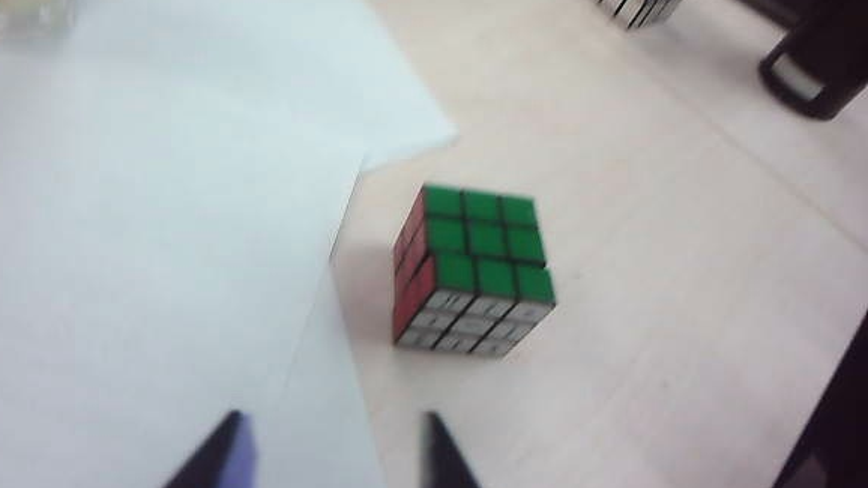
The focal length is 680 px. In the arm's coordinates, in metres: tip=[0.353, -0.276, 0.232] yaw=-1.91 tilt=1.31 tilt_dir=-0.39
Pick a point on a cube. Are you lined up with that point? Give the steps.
Cube: at (470, 266)
Going straight down, the gripper lands: below the image
Error right in the image ~ 0.072 m
Error up in the image ~ 0.137 m
Image right, in the arm's axes = (cos(yaw), sin(yaw)) = (cos(-1.91), sin(-1.91)) = (-0.333, -0.943)
Image up, in the arm's axes = (-sin(yaw), cos(yaw)) = (0.943, -0.333)
Move = error right * image right + error up * image up = 0.072 * (-0.333, -0.943) + 0.137 * (0.943, -0.333) = (0.105, -0.114) m
New position = tip + move = (0.353, -0.276) + (0.105, -0.114) = (0.458, -0.390) m
Distance to move = sqrt(0.105**2 + (-0.114)**2) = 0.155 m
Lined up (within 0.02 m)? 0.155 >= 0.02, so no
